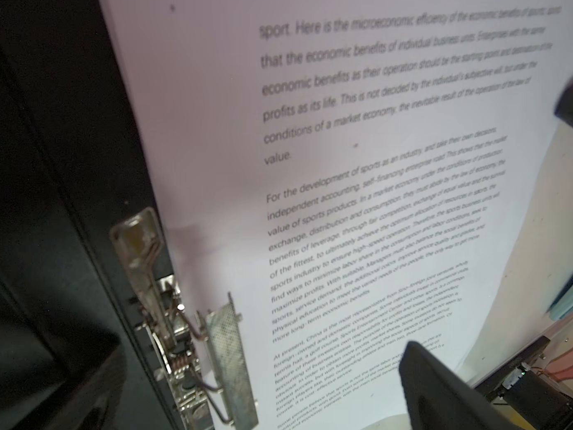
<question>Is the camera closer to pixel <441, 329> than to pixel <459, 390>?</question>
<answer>No.</answer>
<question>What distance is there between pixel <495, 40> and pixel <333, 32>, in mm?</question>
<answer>77</answer>
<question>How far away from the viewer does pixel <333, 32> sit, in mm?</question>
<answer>79</answer>
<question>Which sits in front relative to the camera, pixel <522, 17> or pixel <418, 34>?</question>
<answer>pixel <418, 34></answer>
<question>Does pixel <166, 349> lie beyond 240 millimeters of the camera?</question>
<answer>No.</answer>
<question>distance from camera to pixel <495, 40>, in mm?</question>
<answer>115</answer>
